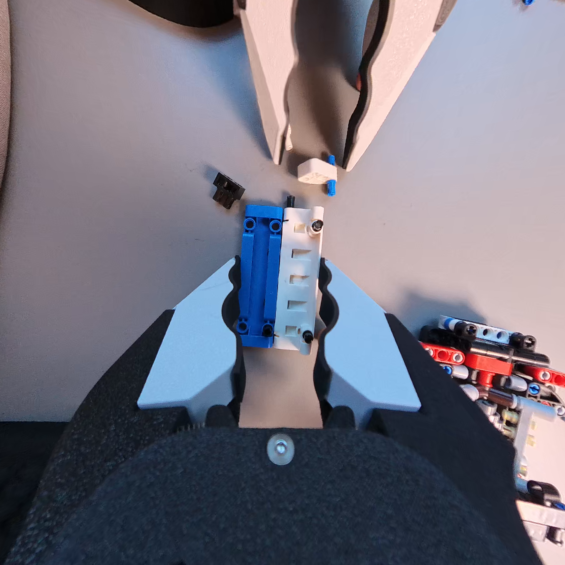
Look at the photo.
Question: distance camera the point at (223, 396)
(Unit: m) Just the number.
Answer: 0.070

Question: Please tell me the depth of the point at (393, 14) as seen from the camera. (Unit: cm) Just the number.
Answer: 9.4

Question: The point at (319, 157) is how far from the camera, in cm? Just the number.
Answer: 15.2

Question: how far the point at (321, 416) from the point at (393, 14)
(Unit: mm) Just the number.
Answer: 204

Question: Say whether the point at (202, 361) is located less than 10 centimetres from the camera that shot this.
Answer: Yep.

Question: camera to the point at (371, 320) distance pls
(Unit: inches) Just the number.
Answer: 3.5

